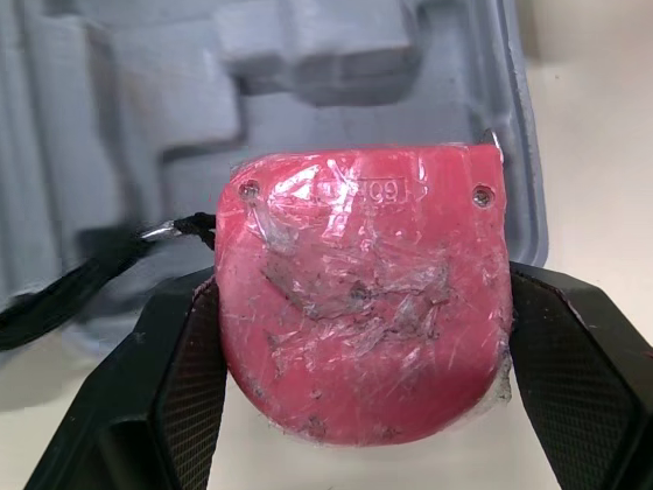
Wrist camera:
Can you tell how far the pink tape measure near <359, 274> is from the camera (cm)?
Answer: 8.4 cm
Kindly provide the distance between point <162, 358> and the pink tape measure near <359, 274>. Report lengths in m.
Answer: 0.036 m
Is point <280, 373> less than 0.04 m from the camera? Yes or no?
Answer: no
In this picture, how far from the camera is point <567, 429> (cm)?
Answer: 7.4 cm
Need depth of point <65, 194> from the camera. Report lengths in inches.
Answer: 4.3 in
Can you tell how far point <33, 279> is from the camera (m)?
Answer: 0.106 m
